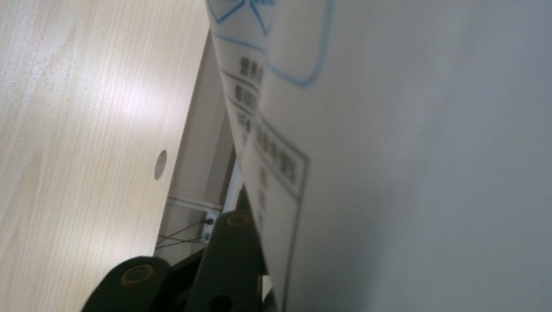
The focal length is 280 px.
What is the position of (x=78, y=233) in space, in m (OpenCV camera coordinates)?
(-0.173, 0.068, 0.248)

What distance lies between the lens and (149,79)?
319mm

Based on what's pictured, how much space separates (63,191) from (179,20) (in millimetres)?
261

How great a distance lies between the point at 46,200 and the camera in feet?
0.647

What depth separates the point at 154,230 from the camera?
0.479 m

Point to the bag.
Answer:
(423,156)

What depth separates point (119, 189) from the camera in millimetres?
308

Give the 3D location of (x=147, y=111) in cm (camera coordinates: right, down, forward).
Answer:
(-15.2, -5.3, 33.6)

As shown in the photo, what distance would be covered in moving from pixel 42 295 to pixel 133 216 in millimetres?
151

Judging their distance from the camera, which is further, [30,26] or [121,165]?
[121,165]

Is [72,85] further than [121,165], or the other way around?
[121,165]

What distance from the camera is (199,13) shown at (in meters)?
0.451

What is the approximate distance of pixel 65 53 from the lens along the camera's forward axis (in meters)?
0.184

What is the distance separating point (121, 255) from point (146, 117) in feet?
0.584

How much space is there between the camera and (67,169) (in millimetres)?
212

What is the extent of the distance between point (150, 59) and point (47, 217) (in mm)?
189

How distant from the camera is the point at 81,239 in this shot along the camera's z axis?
255mm

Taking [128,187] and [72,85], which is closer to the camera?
[72,85]
